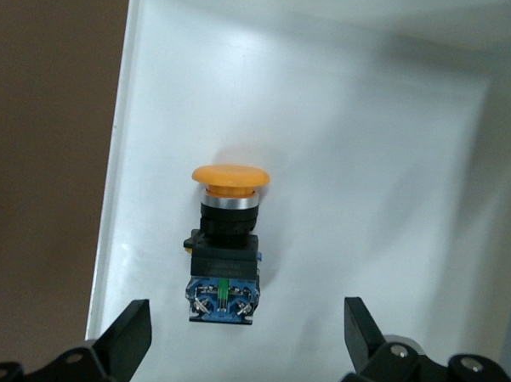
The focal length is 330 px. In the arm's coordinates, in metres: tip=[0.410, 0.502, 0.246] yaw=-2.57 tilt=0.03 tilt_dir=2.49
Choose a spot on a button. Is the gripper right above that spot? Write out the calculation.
Button: pixel (227, 242)
Where the gripper would land: (248, 286)
Error right in the image ≈ -0.012 m
Error up in the image ≈ 0.022 m
Image right, in the arm's axes = (cos(yaw), sin(yaw)) = (cos(-2.57), sin(-2.57)) = (-0.841, -0.541)
Image up, in the arm's axes = (-sin(yaw), cos(yaw)) = (0.541, -0.841)
Move = error right · image right + error up · image up = -0.012 · (-0.841, -0.541) + 0.022 · (0.541, -0.841) = (0.022, -0.012) m
Goal = tip + move = (0.410, 0.502) + (0.022, -0.012) = (0.432, 0.490) m
Distance to move = √(0.022² + (-0.012)²) = 0.025 m
Lined up (within 0.02 m)? 0.025 ≥ 0.02, so no
